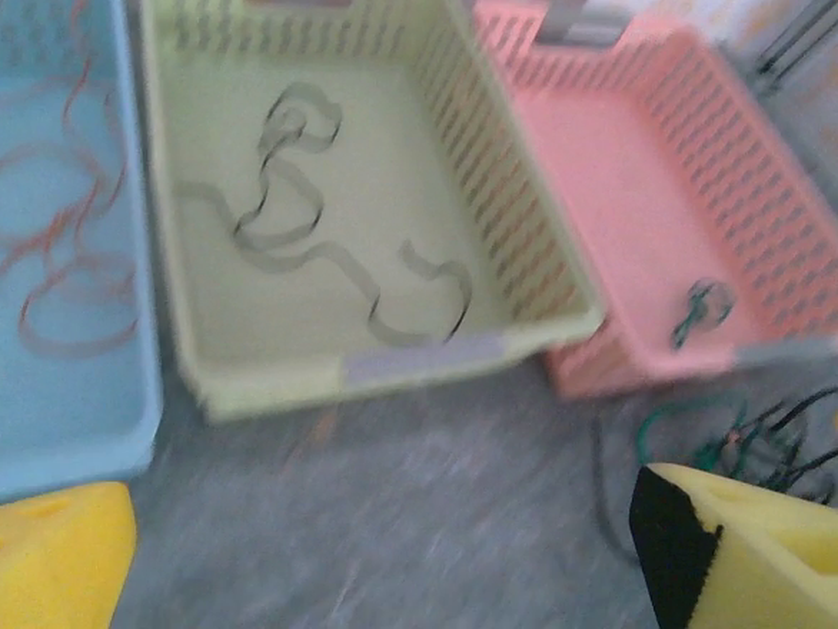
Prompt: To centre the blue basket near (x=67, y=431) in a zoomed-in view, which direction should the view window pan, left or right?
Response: Left.

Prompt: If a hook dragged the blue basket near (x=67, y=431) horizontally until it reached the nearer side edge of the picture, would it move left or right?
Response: Left.

